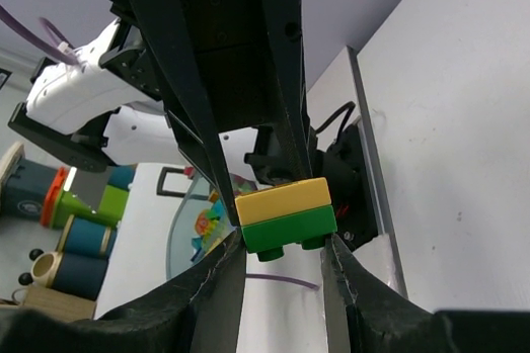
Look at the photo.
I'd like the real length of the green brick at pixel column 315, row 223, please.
Probably 32 mm.

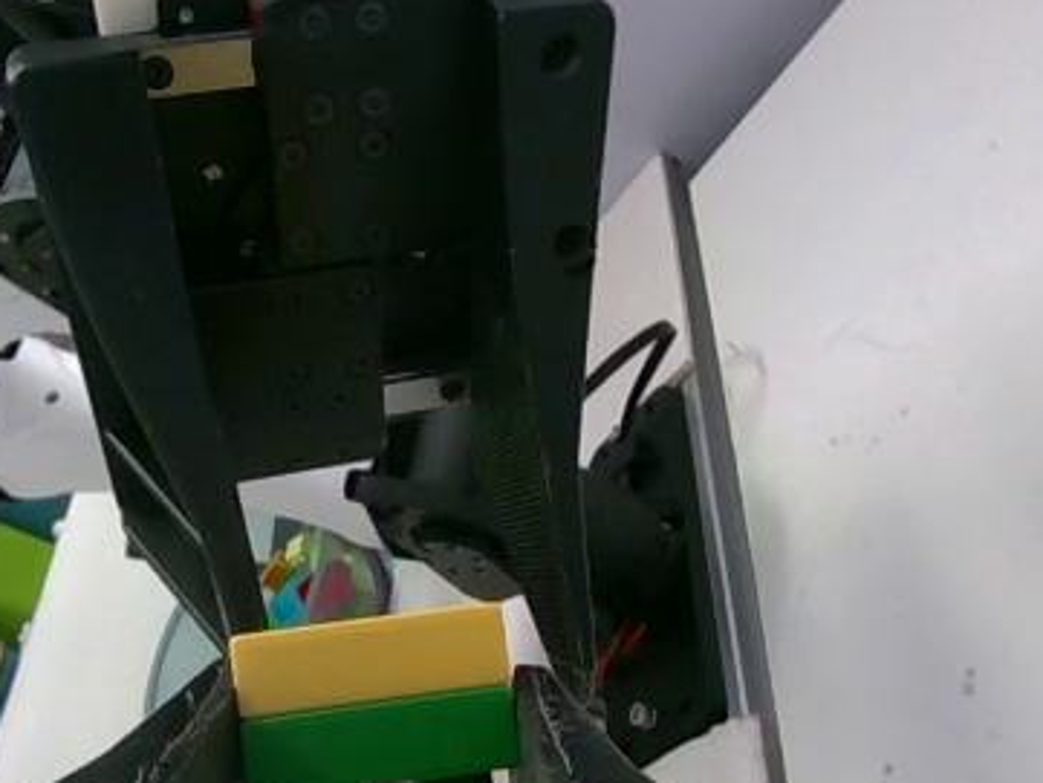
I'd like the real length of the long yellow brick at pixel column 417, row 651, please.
Probably 31 mm.

